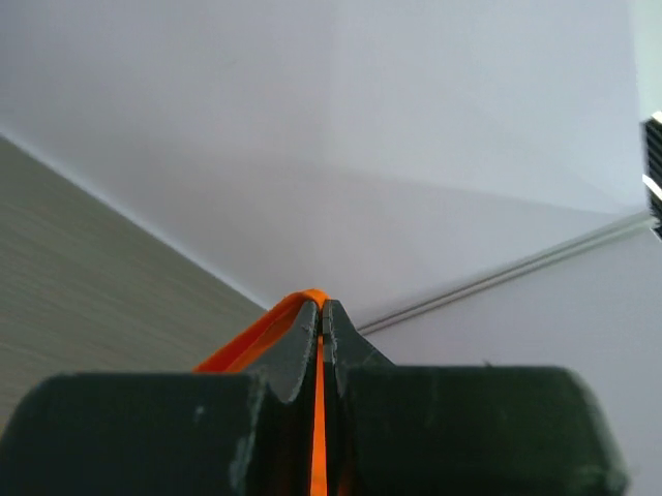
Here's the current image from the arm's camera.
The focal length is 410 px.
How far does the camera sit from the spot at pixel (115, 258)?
75.4 cm.
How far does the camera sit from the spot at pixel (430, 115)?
70.5 cm.
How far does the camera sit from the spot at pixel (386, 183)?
81.7 cm.
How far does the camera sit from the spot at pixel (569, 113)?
71.5 cm.
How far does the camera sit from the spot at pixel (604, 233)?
94.8 cm.
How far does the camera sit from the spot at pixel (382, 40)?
60.6 cm.
